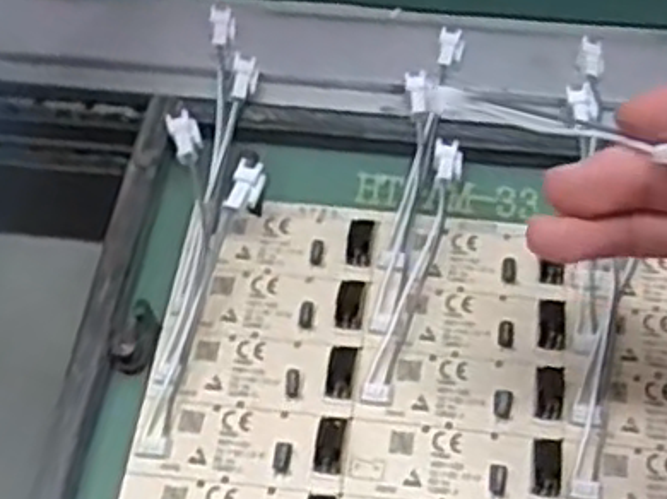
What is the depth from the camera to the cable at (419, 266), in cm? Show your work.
Edges: (454, 141), (375, 404)
Real size across the view: about 9.1 cm
Size in pixels = sqrt((454 - 375)^2 + (404 - 141)^2) = 275 px
Focal length: about 1000 px
Depth = focal length * real size / size in pixels = 1000 * 9.1 / 275 = 33.1 cm
